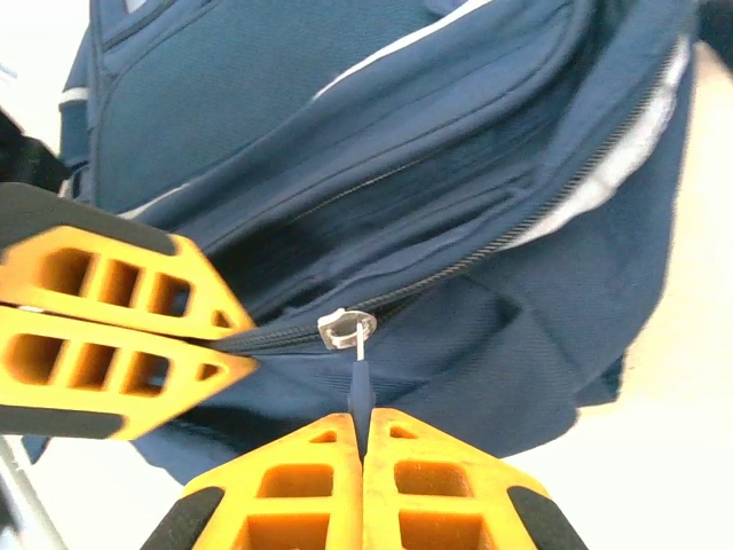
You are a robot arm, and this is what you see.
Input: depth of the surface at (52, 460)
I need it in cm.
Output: 30.5 centimeters.
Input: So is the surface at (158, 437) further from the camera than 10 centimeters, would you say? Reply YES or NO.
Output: YES.
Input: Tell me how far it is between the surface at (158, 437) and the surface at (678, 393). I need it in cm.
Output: 18.7 centimeters.
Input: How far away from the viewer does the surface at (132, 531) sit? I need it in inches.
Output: 10.2 inches.
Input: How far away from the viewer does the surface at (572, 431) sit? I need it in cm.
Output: 17.9 centimeters.
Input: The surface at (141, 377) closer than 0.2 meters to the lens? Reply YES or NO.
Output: YES.
